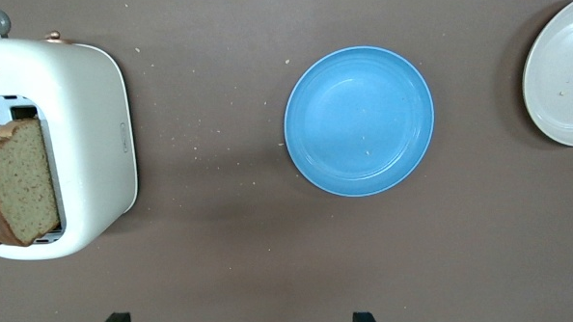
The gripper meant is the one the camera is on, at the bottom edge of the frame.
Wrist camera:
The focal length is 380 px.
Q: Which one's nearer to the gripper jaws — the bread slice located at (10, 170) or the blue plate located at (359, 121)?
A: That would be the bread slice.
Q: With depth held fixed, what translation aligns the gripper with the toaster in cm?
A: You'd go 19 centimetres to the left and 14 centimetres up.
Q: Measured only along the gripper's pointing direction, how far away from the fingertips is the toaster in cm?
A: 19 centimetres.
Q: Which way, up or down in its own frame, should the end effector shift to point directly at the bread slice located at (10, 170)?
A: For pointing at the bread slice located at (10, 170), the required vertical shift in the tool frame is up.
